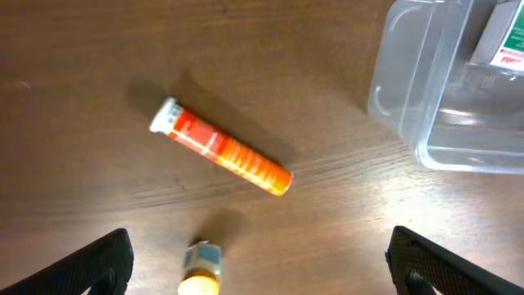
The container @ <448, 102> is positioned to the gripper's right.
The orange tube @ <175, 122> is positioned to the gripper's left.
The along-axis distance from the fingertips to the container @ <448, 102> works out to 19.7 cm.
Looking down the gripper's axis, the fingertips are behind the orange tube by 14.4 cm.
